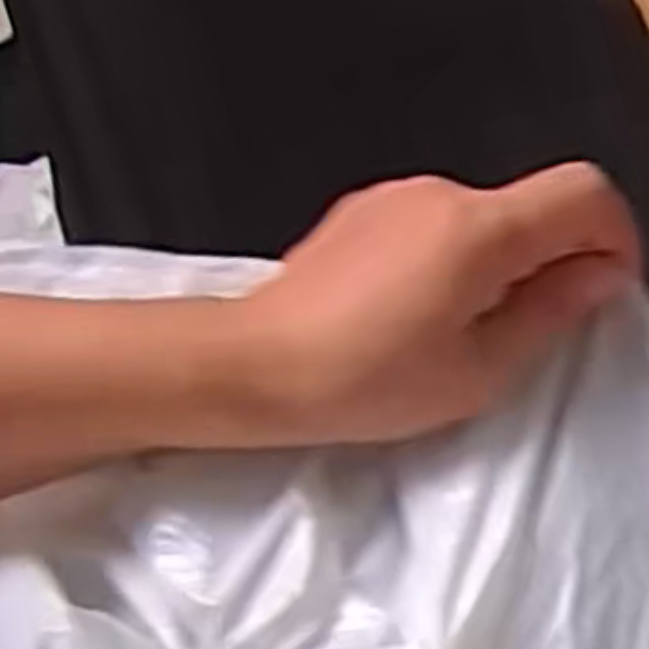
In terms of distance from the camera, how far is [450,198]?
1.339 ft

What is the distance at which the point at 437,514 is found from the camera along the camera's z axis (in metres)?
0.40

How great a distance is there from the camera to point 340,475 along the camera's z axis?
424mm

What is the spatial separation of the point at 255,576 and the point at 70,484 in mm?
89

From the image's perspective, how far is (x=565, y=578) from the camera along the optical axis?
1.284ft

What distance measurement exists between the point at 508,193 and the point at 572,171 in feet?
0.07

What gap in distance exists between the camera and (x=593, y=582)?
393 millimetres

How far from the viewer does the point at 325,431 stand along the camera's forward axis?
0.41 m

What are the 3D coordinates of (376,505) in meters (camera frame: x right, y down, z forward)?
(0.016, 0.056, 0.425)

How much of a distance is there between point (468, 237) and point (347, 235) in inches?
1.85

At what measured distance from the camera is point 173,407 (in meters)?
0.40

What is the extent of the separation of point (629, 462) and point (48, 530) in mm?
183

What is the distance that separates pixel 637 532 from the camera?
40.0cm

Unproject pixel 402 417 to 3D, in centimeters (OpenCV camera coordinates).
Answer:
(2.3, 2.8, 40.6)

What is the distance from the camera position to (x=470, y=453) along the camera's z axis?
1.327 ft

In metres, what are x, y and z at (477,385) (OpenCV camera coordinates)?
(0.046, 0.018, 0.407)

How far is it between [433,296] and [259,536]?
0.283 ft
